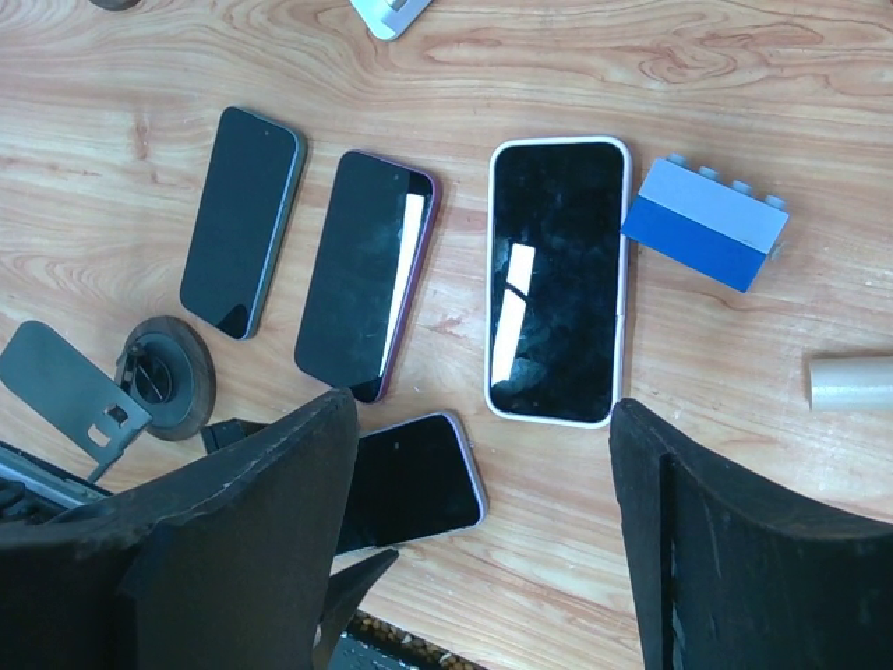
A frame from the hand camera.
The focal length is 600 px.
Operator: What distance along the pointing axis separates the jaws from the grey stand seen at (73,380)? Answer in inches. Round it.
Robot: The forward offset of the grey stand seen at (73,380) from the gripper's fingertips along the approach axis is 5 inches.
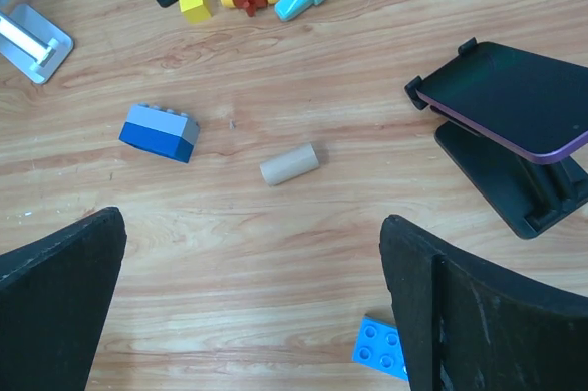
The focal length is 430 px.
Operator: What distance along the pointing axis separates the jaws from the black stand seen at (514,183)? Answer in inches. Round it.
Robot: The forward offset of the black stand seen at (514,183) from the gripper's fingertips along the approach axis is 5 inches.
